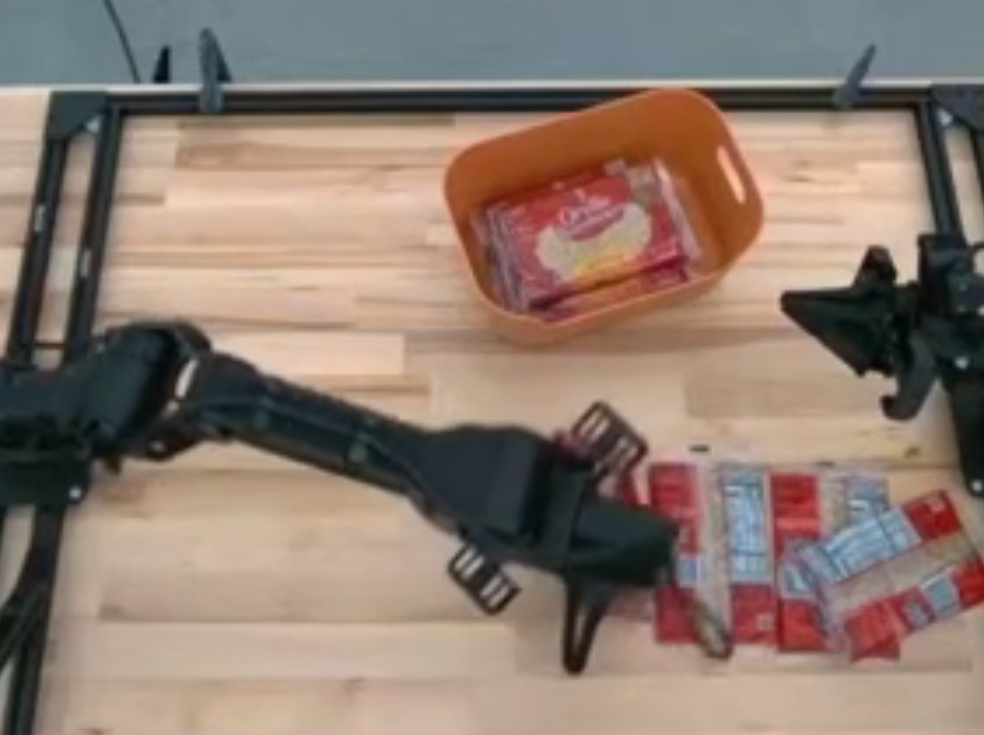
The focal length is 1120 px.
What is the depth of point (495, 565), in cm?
85.4
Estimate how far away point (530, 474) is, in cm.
69.4
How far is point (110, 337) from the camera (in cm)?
72.3
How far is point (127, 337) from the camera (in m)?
0.720
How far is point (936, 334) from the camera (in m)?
0.841
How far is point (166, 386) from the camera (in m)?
0.728
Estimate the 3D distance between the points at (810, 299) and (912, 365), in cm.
11.5
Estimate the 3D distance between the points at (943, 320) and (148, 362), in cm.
56.6
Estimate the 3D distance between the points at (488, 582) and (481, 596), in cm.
1.2
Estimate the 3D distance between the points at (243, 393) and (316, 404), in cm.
4.4
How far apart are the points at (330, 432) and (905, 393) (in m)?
0.403
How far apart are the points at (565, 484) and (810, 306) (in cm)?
25.5
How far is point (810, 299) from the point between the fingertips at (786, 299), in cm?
2.1
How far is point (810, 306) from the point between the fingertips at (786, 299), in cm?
2.2
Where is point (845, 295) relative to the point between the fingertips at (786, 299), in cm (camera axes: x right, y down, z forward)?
4.8, -0.3, 0.4
